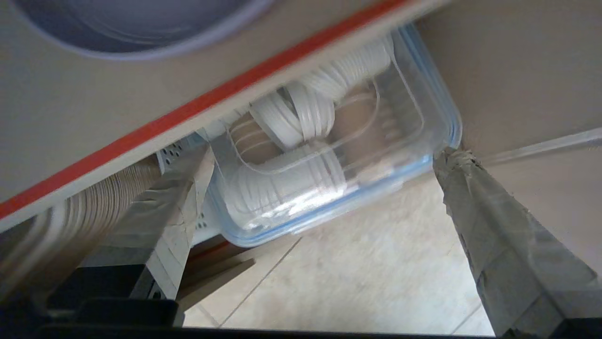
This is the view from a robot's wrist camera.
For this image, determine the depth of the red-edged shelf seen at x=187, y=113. 172 millimeters
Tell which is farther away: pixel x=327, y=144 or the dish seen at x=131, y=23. pixel x=327, y=144
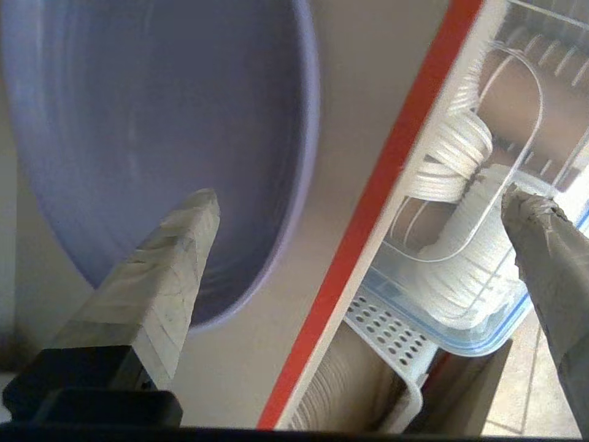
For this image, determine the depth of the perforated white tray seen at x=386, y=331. 458 millimeters
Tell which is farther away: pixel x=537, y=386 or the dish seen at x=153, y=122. pixel x=537, y=386
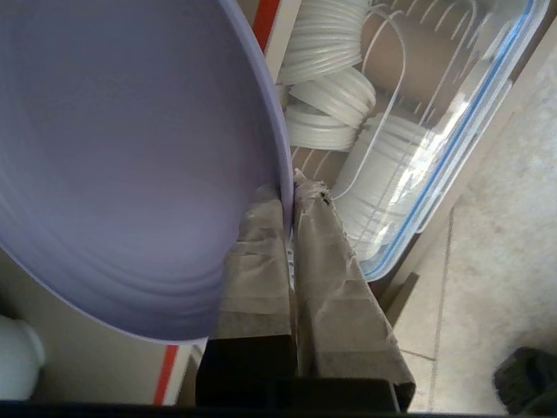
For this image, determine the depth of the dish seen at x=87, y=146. 208 millimeters
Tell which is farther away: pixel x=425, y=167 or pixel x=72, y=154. pixel x=425, y=167
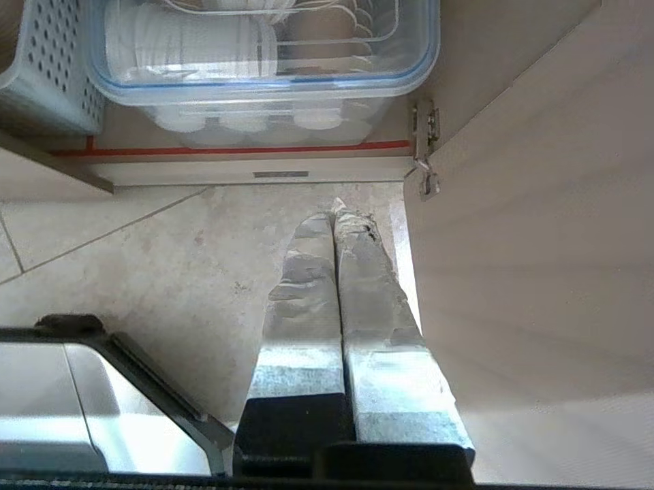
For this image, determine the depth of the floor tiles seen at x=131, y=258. 667 millimeters
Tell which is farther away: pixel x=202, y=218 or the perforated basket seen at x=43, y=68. pixel x=202, y=218
